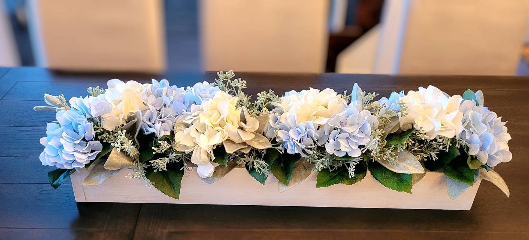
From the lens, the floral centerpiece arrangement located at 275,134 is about 109.7 centimetres away.
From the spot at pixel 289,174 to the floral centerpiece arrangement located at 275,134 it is 8.2 centimetres.
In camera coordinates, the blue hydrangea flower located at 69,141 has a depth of 105.1 centimetres.
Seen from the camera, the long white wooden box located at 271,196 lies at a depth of 115.6 centimetres.
